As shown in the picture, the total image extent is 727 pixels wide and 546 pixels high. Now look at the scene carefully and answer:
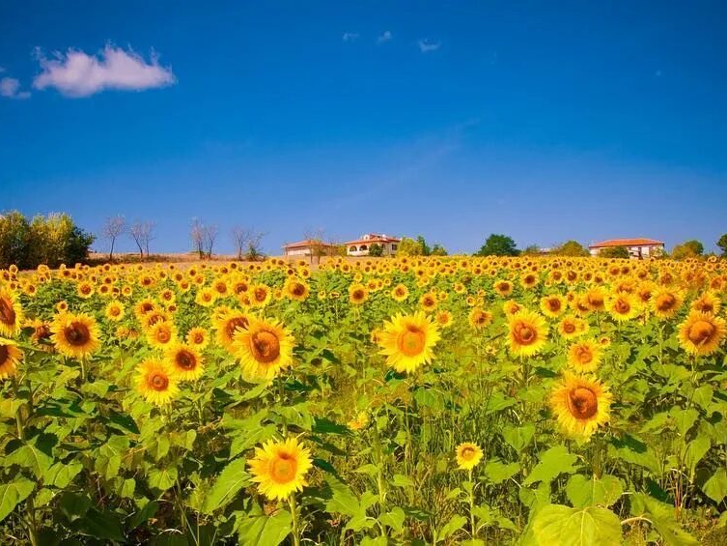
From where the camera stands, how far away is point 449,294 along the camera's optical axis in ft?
33.7

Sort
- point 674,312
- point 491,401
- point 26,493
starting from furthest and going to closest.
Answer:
point 674,312, point 491,401, point 26,493

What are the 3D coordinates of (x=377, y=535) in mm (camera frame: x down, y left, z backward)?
(1693, -88, -3002)

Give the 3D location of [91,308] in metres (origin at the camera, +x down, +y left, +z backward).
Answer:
(0.74, 5.61, -9.67)

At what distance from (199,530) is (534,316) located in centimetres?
286

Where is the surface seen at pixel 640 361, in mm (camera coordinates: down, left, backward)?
(785, -2442, -4081)

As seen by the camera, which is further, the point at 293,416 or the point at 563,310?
the point at 563,310

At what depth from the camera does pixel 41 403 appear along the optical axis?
8.87 ft

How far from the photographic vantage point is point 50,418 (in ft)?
11.9

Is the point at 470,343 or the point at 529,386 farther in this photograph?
the point at 470,343

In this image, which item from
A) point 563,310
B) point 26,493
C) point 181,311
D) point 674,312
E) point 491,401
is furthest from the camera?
point 181,311

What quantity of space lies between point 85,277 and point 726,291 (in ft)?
48.7

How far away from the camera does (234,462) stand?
8.09 ft

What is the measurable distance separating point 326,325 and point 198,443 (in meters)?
3.77

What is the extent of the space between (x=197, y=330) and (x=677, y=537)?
13.1 feet

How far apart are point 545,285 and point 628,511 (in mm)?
9404

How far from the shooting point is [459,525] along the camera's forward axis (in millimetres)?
2612

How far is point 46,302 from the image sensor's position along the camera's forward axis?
1059cm

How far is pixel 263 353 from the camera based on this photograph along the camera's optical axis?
2700 millimetres

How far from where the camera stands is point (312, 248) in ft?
176

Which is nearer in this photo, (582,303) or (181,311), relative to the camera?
(582,303)

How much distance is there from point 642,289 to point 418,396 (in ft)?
11.0

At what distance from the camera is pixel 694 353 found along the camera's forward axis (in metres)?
3.67
